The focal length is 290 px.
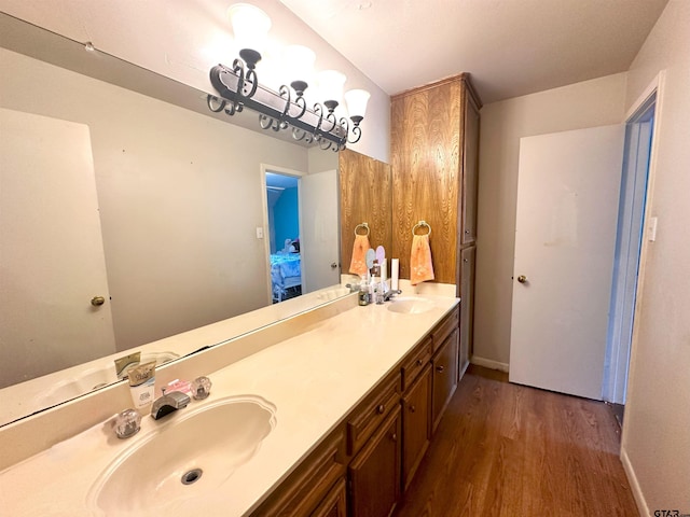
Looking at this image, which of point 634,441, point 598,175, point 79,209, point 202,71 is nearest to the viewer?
point 79,209

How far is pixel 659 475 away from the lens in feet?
3.93

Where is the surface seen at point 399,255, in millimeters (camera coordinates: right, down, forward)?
(463, -23, 2424)

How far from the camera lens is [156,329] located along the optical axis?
990 millimetres

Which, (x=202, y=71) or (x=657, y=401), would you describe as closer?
(x=202, y=71)

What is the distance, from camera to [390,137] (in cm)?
235

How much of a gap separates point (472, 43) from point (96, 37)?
1797mm

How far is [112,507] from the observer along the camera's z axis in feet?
2.06

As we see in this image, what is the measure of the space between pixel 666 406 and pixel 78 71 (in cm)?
236

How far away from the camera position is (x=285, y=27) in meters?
1.37

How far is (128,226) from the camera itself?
2.99 ft

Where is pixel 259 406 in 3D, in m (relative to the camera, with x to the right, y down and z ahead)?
(-0.27, 0.47, 0.90)

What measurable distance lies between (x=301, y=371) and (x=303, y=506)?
43 centimetres

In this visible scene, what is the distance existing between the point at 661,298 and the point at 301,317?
1.64 meters

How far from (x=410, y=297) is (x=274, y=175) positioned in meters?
1.36

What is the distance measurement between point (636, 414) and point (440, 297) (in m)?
1.16

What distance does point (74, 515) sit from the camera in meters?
0.55

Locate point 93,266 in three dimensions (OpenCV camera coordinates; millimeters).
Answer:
(-746, 24, 845)

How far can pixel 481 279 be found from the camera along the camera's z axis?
2.71 meters

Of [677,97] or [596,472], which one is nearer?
[677,97]

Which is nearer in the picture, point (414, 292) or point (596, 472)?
point (596, 472)

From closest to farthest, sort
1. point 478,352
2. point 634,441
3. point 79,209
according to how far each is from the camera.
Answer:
point 79,209
point 634,441
point 478,352

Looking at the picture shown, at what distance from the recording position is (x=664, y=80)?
1.34m
